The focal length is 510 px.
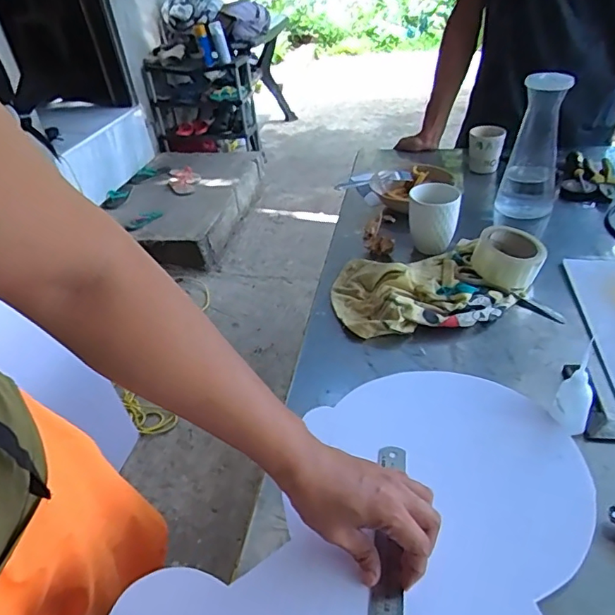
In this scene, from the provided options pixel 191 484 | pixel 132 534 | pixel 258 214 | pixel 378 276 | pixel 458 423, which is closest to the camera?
pixel 458 423

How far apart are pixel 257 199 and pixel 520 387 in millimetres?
2368

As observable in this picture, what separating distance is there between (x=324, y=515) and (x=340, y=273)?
0.51 meters

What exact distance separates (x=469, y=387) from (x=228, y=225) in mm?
2049

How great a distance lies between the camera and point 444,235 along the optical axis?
0.87 meters

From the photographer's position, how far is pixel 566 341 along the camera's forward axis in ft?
2.27

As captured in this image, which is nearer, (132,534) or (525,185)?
(132,534)

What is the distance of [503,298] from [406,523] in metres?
0.45

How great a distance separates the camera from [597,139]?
1.28 meters

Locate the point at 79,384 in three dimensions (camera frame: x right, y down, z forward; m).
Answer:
(-0.440, 0.149, 0.981)

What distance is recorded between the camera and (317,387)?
2.184 ft

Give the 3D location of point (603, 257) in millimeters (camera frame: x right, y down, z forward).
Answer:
(501, -84, 860)

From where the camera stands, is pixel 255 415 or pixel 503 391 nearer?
pixel 255 415

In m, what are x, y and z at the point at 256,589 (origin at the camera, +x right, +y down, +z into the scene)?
(-0.045, 0.250, 0.450)

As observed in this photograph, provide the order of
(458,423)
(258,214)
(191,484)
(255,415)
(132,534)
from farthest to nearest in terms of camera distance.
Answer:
(258,214), (191,484), (132,534), (458,423), (255,415)

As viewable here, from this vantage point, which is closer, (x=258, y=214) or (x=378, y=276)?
(x=378, y=276)

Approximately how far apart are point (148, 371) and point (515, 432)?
1.345 feet

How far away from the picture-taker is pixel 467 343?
71.6cm

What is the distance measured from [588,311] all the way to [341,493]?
0.52 metres

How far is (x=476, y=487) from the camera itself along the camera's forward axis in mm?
514

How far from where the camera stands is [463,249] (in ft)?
2.83

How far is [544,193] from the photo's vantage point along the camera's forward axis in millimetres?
999

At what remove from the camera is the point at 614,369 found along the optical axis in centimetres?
64.3
